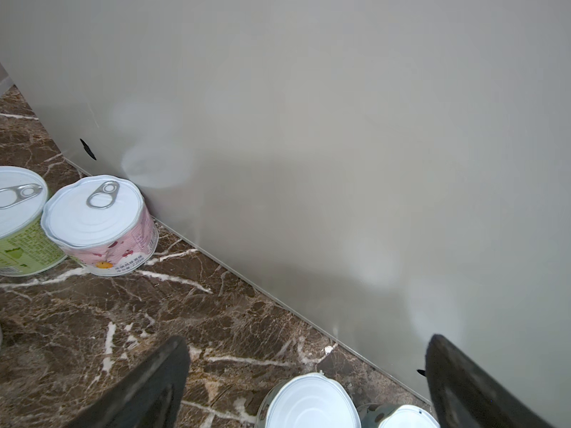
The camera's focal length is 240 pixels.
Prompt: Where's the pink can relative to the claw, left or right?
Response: left

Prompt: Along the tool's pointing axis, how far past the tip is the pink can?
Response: about 0.130 m

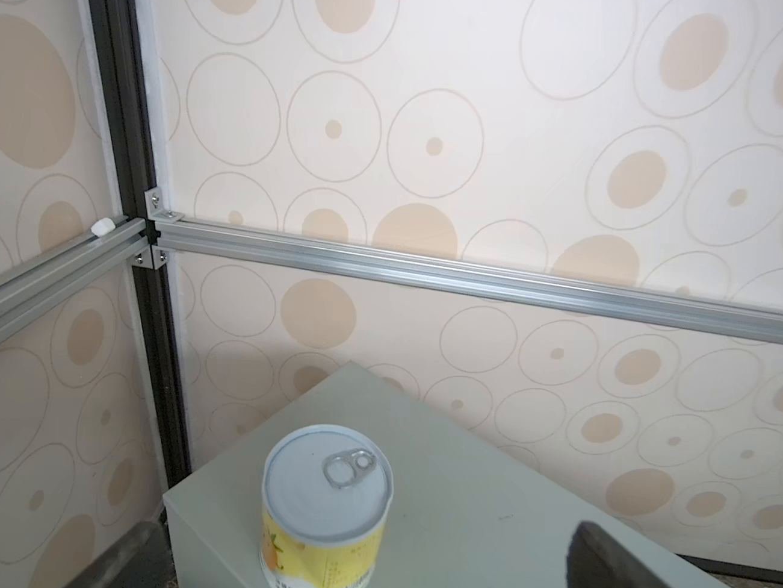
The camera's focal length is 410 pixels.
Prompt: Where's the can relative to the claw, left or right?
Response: left

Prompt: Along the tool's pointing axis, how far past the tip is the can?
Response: about 0.099 m

